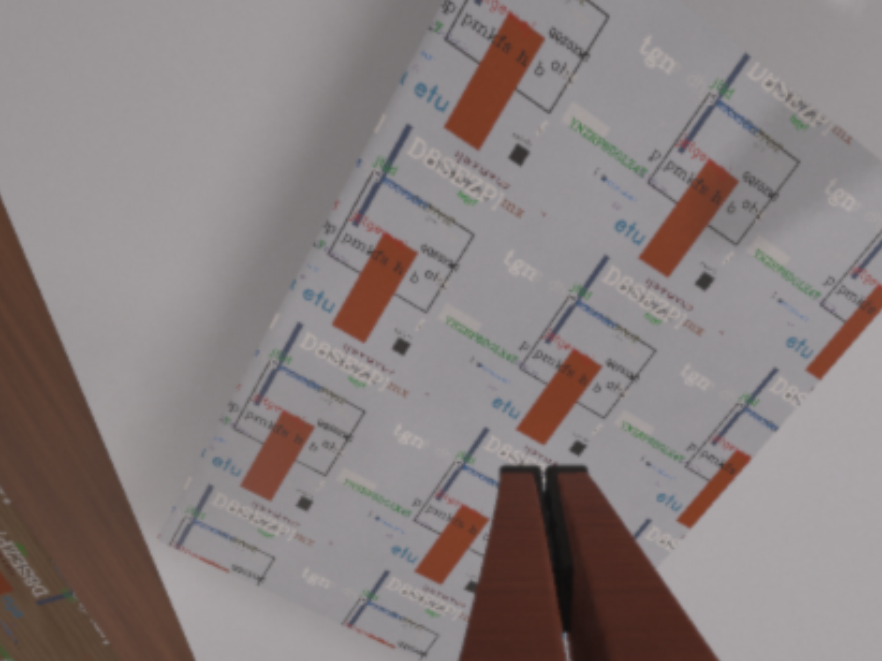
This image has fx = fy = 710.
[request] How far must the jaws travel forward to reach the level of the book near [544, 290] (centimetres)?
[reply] 5.8 centimetres
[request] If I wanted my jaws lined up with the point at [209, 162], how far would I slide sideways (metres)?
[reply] 0.090 metres to the left
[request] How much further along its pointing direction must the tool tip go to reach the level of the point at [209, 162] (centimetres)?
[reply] 8.0 centimetres
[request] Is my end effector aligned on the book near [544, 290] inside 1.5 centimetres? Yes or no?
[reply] no
